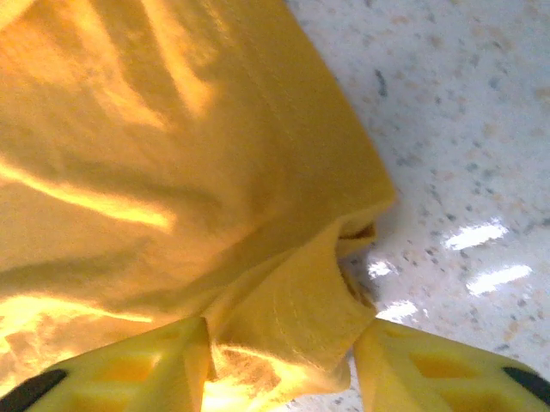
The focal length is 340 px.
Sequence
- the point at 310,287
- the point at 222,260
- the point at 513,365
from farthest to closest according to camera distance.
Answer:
the point at 222,260 → the point at 310,287 → the point at 513,365

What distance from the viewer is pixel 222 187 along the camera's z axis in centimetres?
12.6

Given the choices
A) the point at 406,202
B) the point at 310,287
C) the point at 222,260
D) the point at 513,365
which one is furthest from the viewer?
the point at 222,260

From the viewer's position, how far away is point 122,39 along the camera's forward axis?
0.120 meters

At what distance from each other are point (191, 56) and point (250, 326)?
91mm

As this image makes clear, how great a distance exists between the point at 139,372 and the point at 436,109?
0.106 metres

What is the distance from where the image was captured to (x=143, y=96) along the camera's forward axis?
0.124 m

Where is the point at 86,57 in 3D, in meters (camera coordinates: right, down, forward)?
(-0.072, -0.058, 0.127)

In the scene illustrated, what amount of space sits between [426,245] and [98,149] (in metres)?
0.131

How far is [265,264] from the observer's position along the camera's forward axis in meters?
0.126

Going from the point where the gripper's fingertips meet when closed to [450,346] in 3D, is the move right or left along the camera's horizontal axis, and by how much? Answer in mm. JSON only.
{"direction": "right", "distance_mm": 36}

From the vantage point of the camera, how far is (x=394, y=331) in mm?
79

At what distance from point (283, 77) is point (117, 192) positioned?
0.082m

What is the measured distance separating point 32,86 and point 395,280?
16.3cm

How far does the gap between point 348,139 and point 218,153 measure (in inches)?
1.83

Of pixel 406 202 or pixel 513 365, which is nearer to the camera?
pixel 513 365

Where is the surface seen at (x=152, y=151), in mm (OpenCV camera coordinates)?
(-48, -22, 130)

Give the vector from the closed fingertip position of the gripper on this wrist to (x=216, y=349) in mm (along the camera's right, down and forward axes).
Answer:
(-18, 4, 0)

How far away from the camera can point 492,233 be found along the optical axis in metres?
0.106

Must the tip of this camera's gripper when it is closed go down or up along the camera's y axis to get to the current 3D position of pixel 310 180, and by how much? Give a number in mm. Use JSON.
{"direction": "up", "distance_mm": 45}

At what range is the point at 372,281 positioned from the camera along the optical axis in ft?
0.398

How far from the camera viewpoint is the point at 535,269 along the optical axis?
4.14 inches

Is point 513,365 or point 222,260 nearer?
point 513,365

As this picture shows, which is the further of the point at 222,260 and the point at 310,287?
the point at 222,260

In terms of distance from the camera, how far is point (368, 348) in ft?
0.251

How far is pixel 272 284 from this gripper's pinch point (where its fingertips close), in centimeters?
1.4

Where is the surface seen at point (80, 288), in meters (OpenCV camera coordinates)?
(-0.094, 0.038, 0.159)
